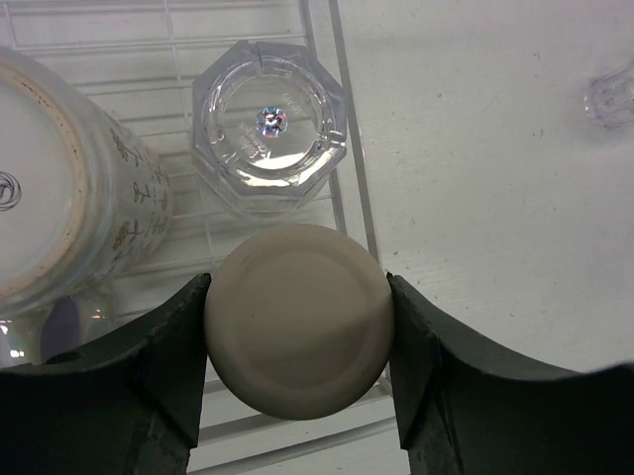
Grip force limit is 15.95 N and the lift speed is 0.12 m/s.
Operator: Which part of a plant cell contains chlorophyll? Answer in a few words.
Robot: The chloroplasts
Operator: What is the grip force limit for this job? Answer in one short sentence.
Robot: The grip force limit is 15.95 N.
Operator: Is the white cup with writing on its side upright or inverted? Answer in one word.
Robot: Inverted
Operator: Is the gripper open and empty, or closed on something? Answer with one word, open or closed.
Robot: Closed
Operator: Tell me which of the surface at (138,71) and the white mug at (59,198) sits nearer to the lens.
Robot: The white mug at (59,198)
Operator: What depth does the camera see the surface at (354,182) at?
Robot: Roughly 30.4 cm
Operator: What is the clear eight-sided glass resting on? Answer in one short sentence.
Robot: It is resting on a wire rack.
